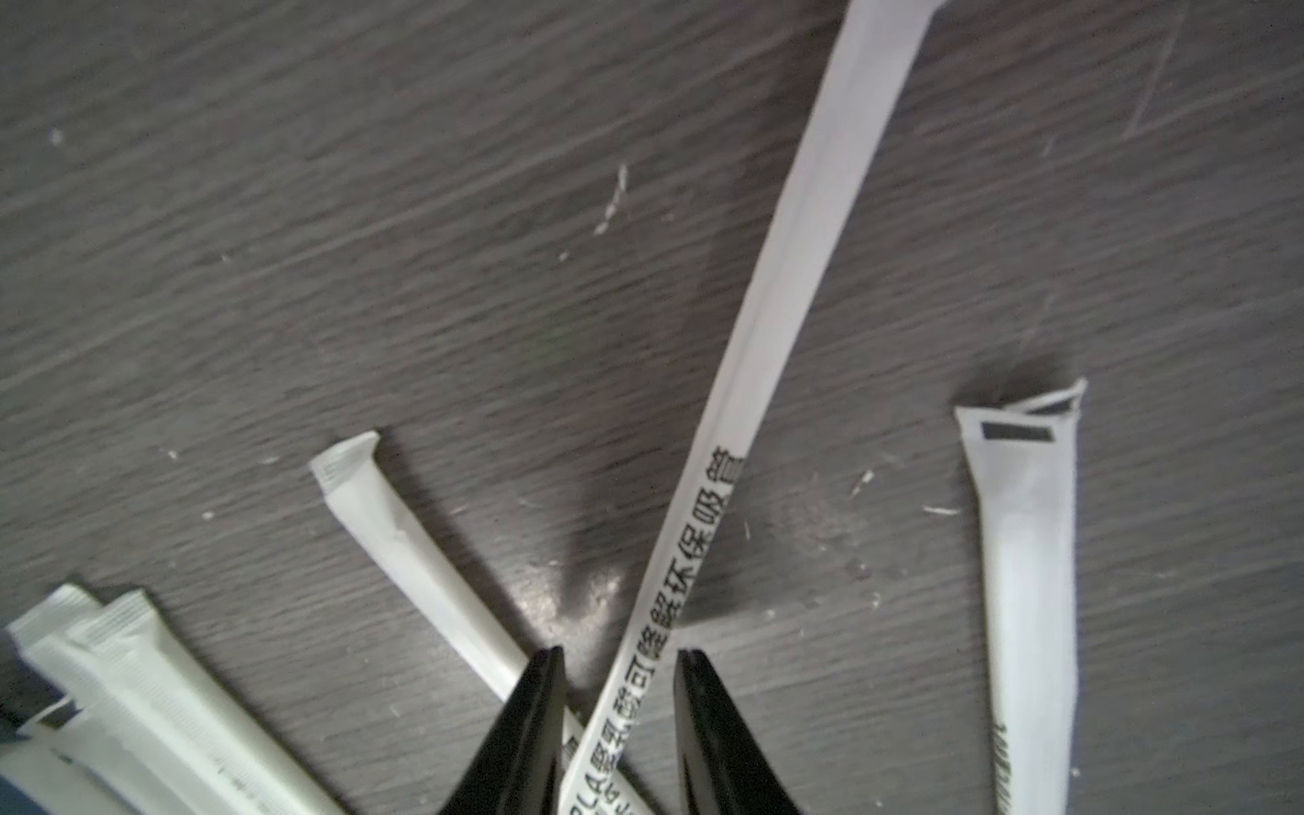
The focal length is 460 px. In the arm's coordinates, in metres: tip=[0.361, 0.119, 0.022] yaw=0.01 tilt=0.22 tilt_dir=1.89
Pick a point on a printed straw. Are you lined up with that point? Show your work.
Printed straw: at (713, 495)
Going straight down, the gripper lands at: (641, 630)
Offset right in the picture ≈ 0.014 m
Offset up in the picture ≈ 0.032 m
Picture right, in the arm's axes = (cos(yaw), sin(yaw)) = (cos(0.01), sin(0.01)) = (1.000, 0.010)
Picture up, in the arm's axes = (-sin(yaw), cos(yaw)) = (-0.010, 1.000)
Move = offset right × picture right + offset up × picture up = 0.014 × (1.000, 0.010) + 0.032 × (-0.010, 1.000) = (0.014, 0.032) m
New position = tip + move = (0.361, 0.119) + (0.014, 0.032) = (0.375, 0.151) m
Distance to move = √(0.014² + 0.032²) = 0.035 m
Lined up (within 0.02 m)? 0.035 ≥ 0.02, so no
